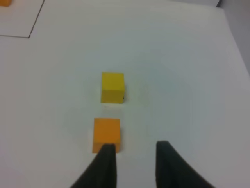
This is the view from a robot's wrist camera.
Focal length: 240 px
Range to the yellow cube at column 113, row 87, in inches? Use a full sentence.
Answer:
Measured from the camera, the yellow cube at column 113, row 87 is 15.9 inches away.
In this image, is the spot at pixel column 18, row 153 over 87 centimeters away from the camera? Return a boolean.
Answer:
False
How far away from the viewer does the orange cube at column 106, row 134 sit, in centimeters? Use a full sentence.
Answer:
The orange cube at column 106, row 134 appears at a camera distance of 35.3 centimeters.
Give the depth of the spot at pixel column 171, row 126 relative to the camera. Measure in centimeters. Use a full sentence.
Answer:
The spot at pixel column 171, row 126 is at a depth of 42.1 centimeters.
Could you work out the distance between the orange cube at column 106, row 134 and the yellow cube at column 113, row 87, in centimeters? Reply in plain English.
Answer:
Straight-line distance, the orange cube at column 106, row 134 to the yellow cube at column 113, row 87: 8.8 centimeters.
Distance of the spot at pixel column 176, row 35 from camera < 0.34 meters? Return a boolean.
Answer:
False
